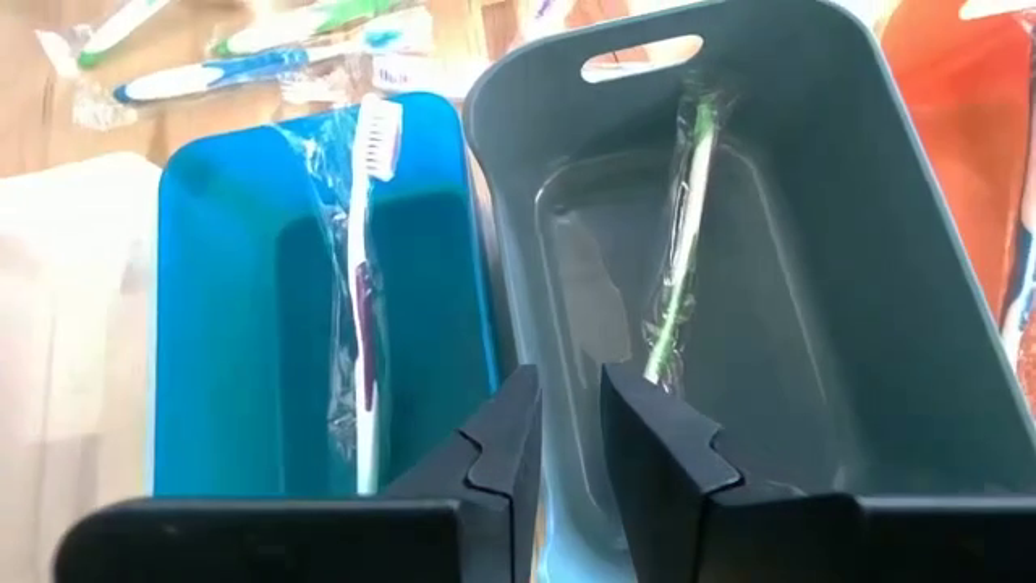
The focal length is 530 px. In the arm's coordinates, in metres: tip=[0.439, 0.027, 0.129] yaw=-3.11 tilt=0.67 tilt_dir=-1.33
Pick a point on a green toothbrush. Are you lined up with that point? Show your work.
Green toothbrush: pixel (680, 227)
Spot straight below the gripper: (601, 416)
Error right in the image ~ 0.037 m
Error up in the image ~ 0.076 m
Image right, in the arm's axes = (cos(yaw), sin(yaw)) = (cos(-3.11), sin(-3.11)) = (-1.000, -0.032)
Image up, in the arm's axes = (-sin(yaw), cos(yaw)) = (0.032, -1.000)
Move = error right * image right + error up * image up = 0.037 * (-1.000, -0.032) + 0.076 * (0.032, -1.000) = (-0.035, -0.077) m
Target = tip + move = (0.439, 0.027) + (-0.035, -0.077) = (0.404, -0.050) m
Distance to move = sqrt((-0.035)**2 + (-0.077)**2) = 0.085 m
Lined up (within 0.02 m)? 0.085 >= 0.02, so no
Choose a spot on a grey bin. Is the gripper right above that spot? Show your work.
Grey bin: pixel (730, 277)
Spot straight below the gripper: (601, 416)
Error right in the image ~ 0.060 m
Error up in the image ~ 0.059 m
Image right, in the arm's axes = (cos(yaw), sin(yaw)) = (cos(-3.11), sin(-3.11)) = (-1.000, -0.032)
Image up, in the arm's axes = (-sin(yaw), cos(yaw)) = (0.032, -1.000)
Move = error right * image right + error up * image up = 0.060 * (-1.000, -0.032) + 0.059 * (0.032, -1.000) = (-0.058, -0.061) m
Target = tip + move = (0.439, 0.027) + (-0.058, -0.061) = (0.381, -0.034) m
Distance to move = sqrt((-0.058)**2 + (-0.061)**2) = 0.084 m
Lined up (within 0.02 m)? 0.084 >= 0.02, so no
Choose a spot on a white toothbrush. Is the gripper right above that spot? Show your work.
White toothbrush: pixel (358, 237)
Spot straight below the gripper: (601, 416)
Error right in the image ~ -0.092 m
Error up in the image ~ 0.067 m
Image right, in the arm's axes = (cos(yaw), sin(yaw)) = (cos(-3.11), sin(-3.11)) = (-1.000, -0.032)
Image up, in the arm's axes = (-sin(yaw), cos(yaw)) = (0.032, -1.000)
Move = error right * image right + error up * image up = -0.092 * (-1.000, -0.032) + 0.067 * (0.032, -1.000) = (0.094, -0.064) m
Target = tip + move = (0.439, 0.027) + (0.094, -0.064) = (0.533, -0.037) m
Distance to move = sqrt(0.094**2 + (-0.064)**2) = 0.114 m
Lined up (within 0.02 m)? 0.114 >= 0.02, so no
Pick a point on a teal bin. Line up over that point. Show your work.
Teal bin: pixel (212, 292)
Spot straight below the gripper: (601, 416)
Error right in the image ~ -0.164 m
Error up in the image ~ 0.050 m
Image right, in the arm's axes = (cos(yaw), sin(yaw)) = (cos(-3.11), sin(-3.11)) = (-1.000, -0.032)
Image up, in the arm's axes = (-sin(yaw), cos(yaw)) = (0.032, -1.000)
Move = error right * image right + error up * image up = -0.164 * (-1.000, -0.032) + 0.050 * (0.032, -1.000) = (0.166, -0.045) m
Target = tip + move = (0.439, 0.027) + (0.166, -0.045) = (0.605, -0.018) m
Distance to move = sqrt(0.166**2 + (-0.045)**2) = 0.172 m
Already lined up (within 0.02 m)? 0.172 >= 0.02, so no
